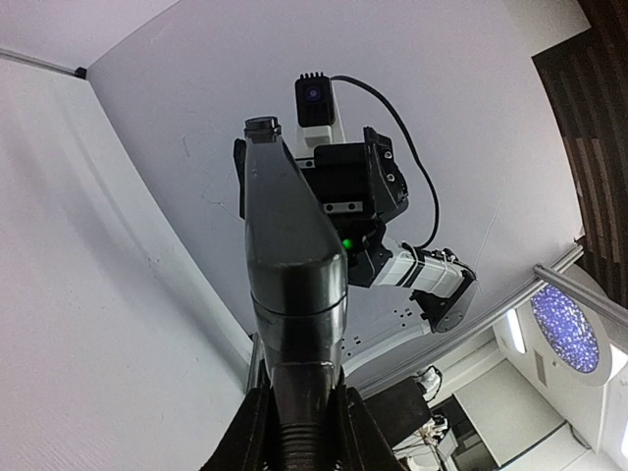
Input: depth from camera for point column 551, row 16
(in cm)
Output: The camera is 102.7 centimeters from point column 551, row 16.
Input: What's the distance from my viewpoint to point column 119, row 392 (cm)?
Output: Looks like 29.7 centimeters.
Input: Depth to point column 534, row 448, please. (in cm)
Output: It's about 315.6 centimeters away.
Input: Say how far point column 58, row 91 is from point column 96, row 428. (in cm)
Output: approx 53.8 centimeters
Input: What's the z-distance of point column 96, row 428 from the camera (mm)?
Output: About 238 millimeters from the camera.
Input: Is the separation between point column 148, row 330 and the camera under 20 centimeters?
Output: No.
